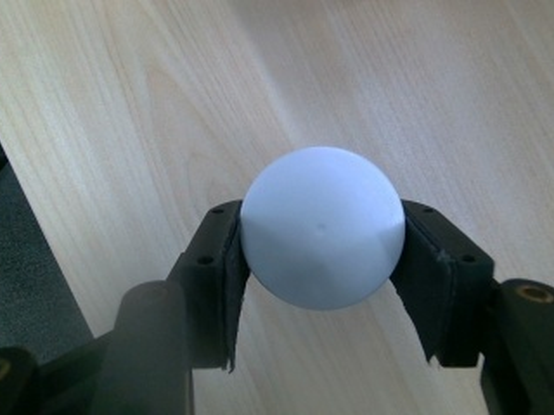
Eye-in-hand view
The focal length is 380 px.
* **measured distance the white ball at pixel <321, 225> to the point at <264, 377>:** 9.7 centimeters.
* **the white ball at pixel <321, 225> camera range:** 8.7 centimeters.
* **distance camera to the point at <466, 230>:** 14.2 centimeters.
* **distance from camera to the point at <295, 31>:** 14.4 centimeters.
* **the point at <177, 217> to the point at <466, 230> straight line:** 11.4 centimeters.
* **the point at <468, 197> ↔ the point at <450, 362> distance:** 8.4 centimeters.
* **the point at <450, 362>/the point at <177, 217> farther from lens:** The point at <177, 217>.
